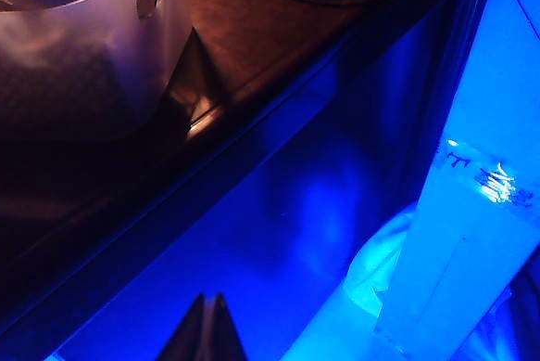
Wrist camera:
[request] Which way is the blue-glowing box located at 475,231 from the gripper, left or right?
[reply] right
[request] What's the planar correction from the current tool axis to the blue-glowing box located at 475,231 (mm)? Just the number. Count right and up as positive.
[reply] (239, -231)
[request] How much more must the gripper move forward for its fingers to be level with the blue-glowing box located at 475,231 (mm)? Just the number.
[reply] 266
